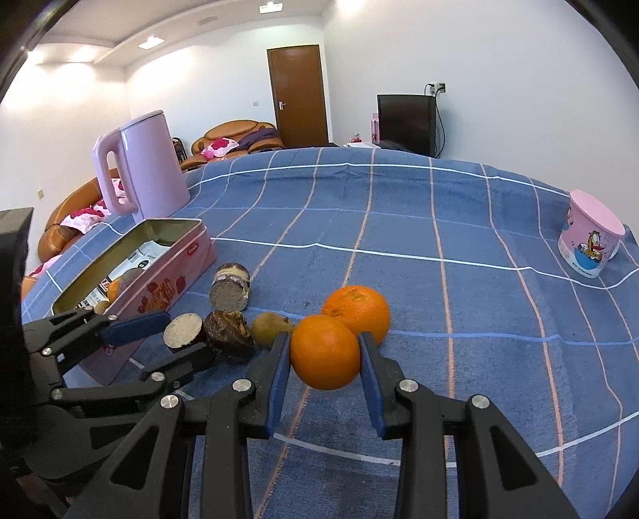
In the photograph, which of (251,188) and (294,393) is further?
(251,188)

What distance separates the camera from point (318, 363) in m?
0.100

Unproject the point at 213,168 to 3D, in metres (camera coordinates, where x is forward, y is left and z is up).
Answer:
(0.446, 0.229, 0.224)

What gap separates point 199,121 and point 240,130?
893 mm

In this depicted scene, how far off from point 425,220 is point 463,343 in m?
0.185

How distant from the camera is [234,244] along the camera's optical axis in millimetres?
283

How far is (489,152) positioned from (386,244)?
125.9 cm

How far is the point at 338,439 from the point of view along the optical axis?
0.378 feet

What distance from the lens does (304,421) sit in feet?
0.411

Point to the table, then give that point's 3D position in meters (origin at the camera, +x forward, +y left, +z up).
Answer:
[439, 240], at (0.252, -0.133, 0.039)

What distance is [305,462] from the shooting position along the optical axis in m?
0.105

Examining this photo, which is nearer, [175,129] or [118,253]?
[118,253]

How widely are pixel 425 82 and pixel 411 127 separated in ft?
1.337

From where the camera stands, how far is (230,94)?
303.8 centimetres

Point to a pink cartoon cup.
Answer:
(591,240)

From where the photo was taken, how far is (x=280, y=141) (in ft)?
9.795

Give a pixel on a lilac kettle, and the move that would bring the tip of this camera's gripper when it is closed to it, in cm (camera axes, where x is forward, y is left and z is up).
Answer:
[144, 168], offset (20.2, 32.7, 23.2)

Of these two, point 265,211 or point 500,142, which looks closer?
point 265,211

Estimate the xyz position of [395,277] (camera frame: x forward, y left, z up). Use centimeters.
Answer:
(21.4, -6.6, -0.2)

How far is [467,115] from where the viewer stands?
100.8 centimetres
